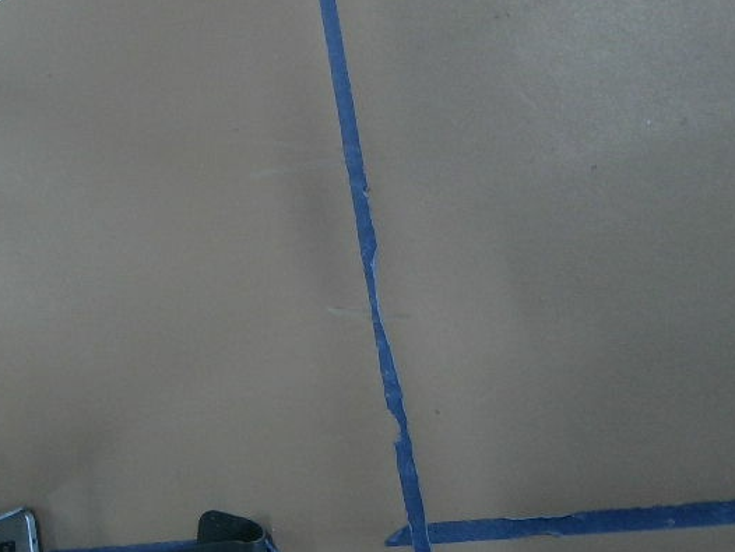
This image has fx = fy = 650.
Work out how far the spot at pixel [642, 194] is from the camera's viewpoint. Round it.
12 inches.
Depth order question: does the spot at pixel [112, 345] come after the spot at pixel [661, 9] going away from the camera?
Yes.
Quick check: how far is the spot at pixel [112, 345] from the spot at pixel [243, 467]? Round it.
5 inches.
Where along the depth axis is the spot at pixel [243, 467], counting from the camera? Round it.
14 inches.
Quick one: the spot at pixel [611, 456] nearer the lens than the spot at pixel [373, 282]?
Yes.
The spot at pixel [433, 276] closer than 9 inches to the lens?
No.
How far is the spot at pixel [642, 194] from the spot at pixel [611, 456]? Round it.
5 inches.
